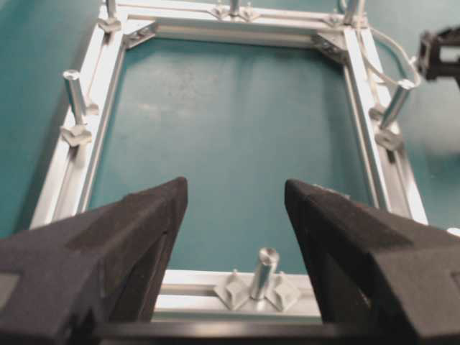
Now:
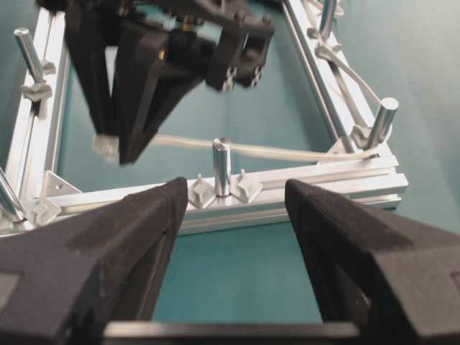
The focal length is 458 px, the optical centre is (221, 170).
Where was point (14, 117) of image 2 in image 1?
[48, 153]
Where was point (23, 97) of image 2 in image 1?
[61, 139]
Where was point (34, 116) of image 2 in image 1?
[70, 164]
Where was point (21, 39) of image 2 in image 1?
[69, 81]
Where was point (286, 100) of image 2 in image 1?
[334, 182]
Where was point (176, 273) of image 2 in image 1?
out of view
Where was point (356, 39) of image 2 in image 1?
[417, 121]
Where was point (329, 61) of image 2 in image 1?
[388, 150]
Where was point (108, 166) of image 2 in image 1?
hidden
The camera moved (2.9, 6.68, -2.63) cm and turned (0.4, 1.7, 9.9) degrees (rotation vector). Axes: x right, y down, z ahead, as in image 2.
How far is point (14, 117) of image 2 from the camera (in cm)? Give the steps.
Match in image 1: (48, 153)
Lens distortion: small
Without the rotation = (48, 153) rotated by (-0.4, -1.7, -9.9) degrees = (32, 188)
Shift in y = 188 - 117 = 71 px
Pixels from centre = 188 - 170 = 18 px
Depth = (focal length × move down - pixels from centre × move ahead) / shift = (458 × 6.68 - 18 × (-2.63)) / 71 = (3059.44 - (-47.34)) / 71 = 3106.78 / 71 = 43.8 cm
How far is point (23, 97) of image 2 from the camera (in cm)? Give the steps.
Match in image 1: (61, 139)
Lens distortion: small
Without the rotation = (61, 139) rotated by (-0.4, -1.7, -9.9) degrees = (43, 171)
Shift in y = 171 - 97 = 74 px
Pixels from centre = 171 - 170 = 1 px
Depth = (focal length × move down - pixels from centre × move ahead) / shift = (458 × 6.68 - 1 × (-2.63)) / 74 = (3059.44 - (-2.63)) / 74 = 3062.07 / 74 = 41.4 cm
